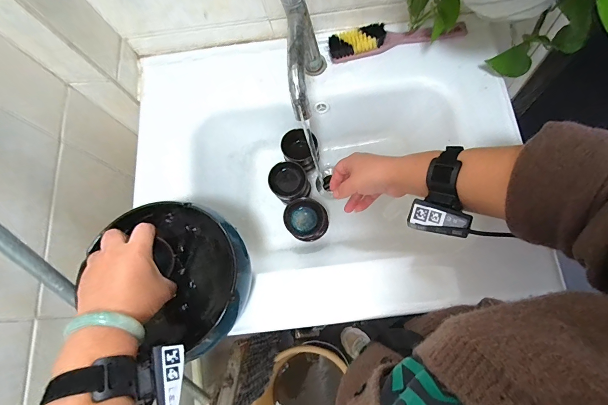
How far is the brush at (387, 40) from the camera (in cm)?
52.8
